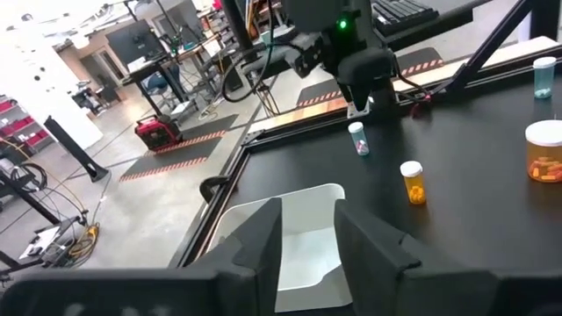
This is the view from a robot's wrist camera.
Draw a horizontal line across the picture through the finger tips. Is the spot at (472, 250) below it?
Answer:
yes
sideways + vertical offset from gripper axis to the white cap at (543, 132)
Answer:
0.301m to the right / 0.028m down
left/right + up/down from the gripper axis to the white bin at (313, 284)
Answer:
0.022m to the right / 0.179m down
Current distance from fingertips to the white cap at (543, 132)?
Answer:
roughly 0.382m
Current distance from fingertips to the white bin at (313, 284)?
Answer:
roughly 0.235m
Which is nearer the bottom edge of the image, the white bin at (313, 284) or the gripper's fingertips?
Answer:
the white bin at (313, 284)
